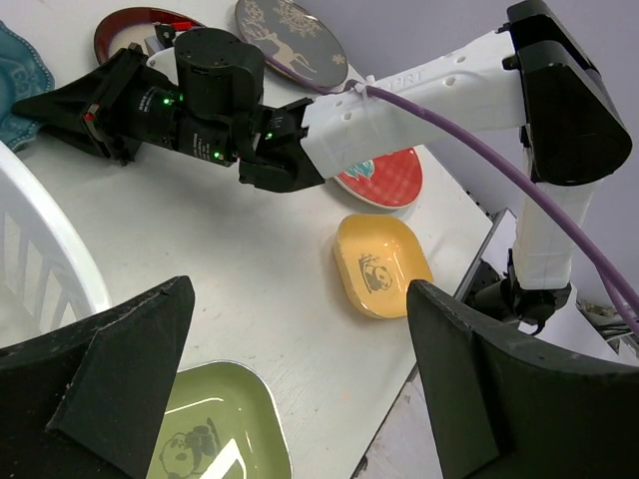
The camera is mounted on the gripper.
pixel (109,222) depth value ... 38.5 centimetres
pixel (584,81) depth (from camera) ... 26.0 centimetres
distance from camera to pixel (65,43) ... 45.3 centimetres
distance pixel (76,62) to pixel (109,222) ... 21.1 centimetres
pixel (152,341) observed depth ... 11.4 centimetres
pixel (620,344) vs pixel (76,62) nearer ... Pixel (76,62)
